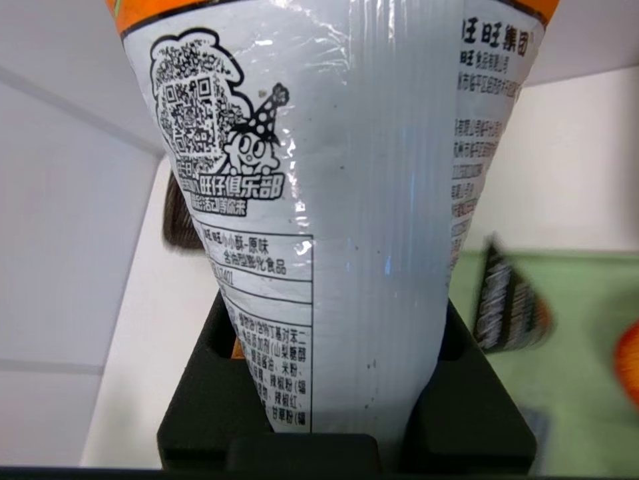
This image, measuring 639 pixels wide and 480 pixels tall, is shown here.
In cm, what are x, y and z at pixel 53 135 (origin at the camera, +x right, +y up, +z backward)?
(-41.2, 16.3, -63.4)

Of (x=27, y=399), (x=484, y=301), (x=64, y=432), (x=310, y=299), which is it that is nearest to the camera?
(x=310, y=299)

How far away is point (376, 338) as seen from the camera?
0.067 m

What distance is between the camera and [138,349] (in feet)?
2.189

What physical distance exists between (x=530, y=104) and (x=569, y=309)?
0.196m

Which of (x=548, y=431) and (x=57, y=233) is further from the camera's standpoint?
(x=57, y=233)

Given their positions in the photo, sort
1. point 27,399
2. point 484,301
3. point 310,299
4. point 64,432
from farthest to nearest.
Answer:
point 64,432, point 27,399, point 484,301, point 310,299

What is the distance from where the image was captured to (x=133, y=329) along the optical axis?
0.692 meters

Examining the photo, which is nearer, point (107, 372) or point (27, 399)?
point (27, 399)

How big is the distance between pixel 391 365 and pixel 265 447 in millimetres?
23

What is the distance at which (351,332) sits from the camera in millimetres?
65

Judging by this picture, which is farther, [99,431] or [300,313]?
[99,431]

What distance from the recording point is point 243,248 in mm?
64

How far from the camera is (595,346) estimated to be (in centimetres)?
34.0

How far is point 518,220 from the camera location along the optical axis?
1.313ft

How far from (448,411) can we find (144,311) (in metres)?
0.693

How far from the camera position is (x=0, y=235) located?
1.891ft

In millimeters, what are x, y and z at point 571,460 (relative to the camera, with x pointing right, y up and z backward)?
(183, -160, -327)

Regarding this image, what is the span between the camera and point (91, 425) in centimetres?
68.4

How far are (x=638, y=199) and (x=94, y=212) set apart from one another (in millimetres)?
709

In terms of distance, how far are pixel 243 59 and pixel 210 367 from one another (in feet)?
0.177

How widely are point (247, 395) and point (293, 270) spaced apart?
0.027 m

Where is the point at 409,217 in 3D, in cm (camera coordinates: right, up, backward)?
(1.2, 0.3, -6.2)
